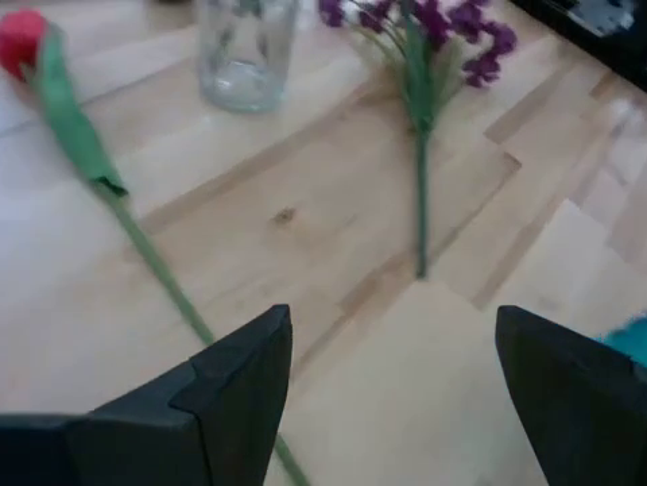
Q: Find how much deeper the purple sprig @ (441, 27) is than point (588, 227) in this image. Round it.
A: Approx. 0.06 m.
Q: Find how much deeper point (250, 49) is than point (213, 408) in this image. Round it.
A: Approx. 0.22 m.
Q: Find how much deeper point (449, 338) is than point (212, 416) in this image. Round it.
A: Approx. 0.18 m.
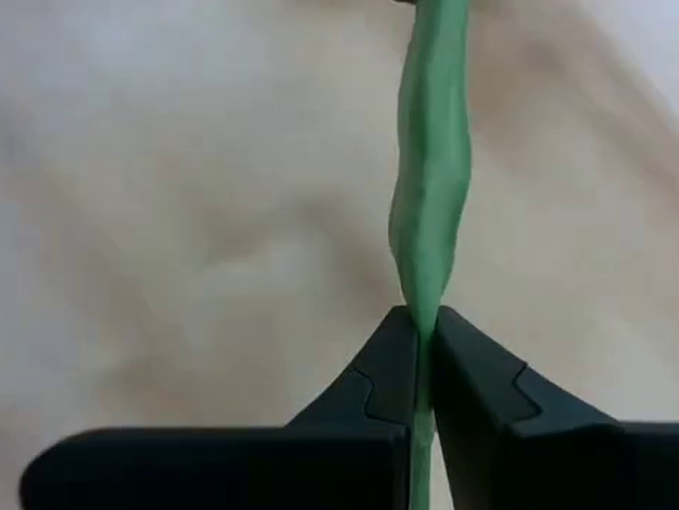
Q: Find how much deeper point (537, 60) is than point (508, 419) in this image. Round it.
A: Approx. 0.09 m.
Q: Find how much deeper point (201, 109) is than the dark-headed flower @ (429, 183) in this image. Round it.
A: Approx. 0.07 m.
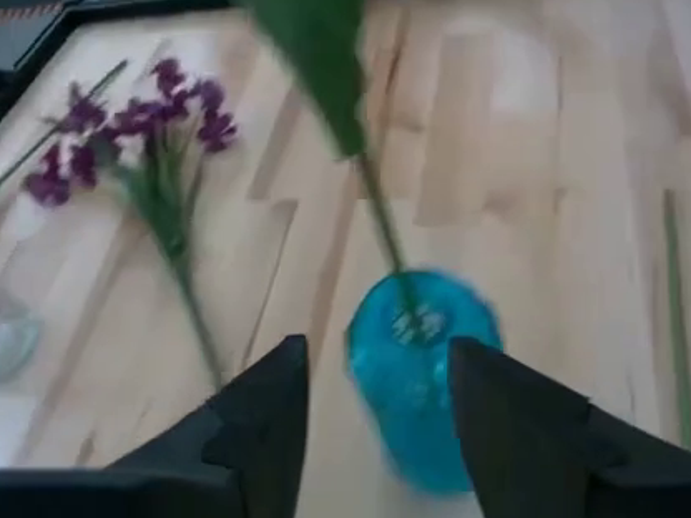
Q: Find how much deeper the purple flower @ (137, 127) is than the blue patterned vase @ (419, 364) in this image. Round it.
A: Approx. 0.27 m.
